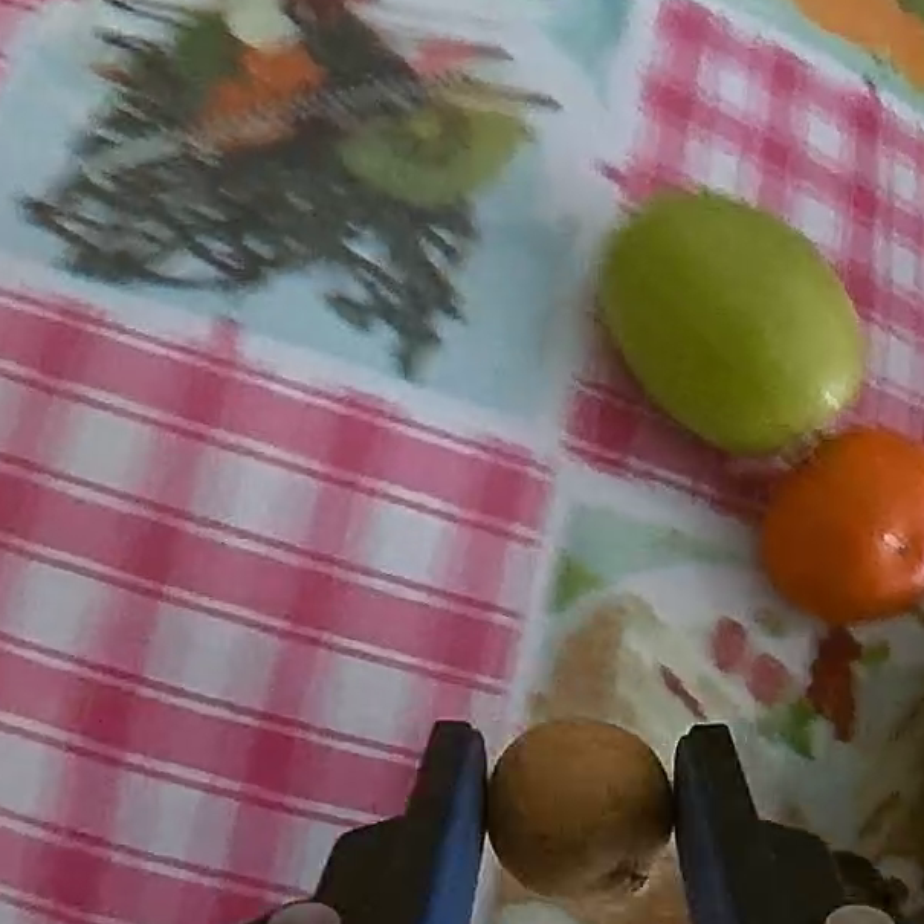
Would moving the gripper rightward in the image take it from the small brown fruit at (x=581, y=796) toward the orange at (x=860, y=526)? yes
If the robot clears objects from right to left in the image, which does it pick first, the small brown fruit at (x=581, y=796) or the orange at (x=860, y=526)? the orange
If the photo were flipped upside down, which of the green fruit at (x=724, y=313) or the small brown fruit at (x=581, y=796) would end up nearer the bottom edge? the green fruit
